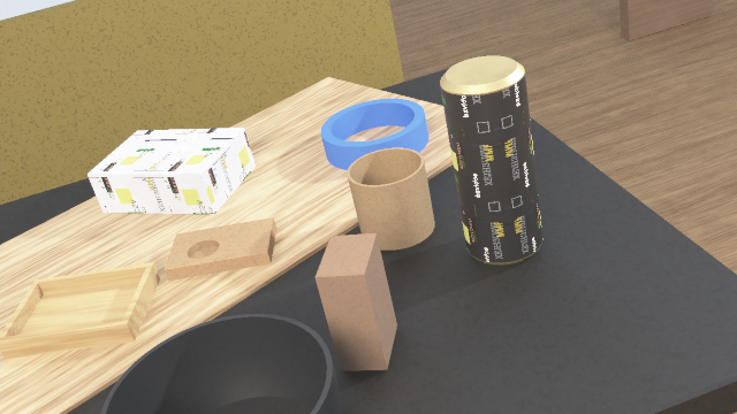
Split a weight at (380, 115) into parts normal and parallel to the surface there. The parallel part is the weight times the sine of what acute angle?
90°

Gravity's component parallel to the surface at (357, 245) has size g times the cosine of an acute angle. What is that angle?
90°

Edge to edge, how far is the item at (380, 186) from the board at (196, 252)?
68 millimeters

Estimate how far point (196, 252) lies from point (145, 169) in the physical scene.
106 millimeters

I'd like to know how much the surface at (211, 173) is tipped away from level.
89°

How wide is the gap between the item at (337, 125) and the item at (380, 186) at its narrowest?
68 millimeters

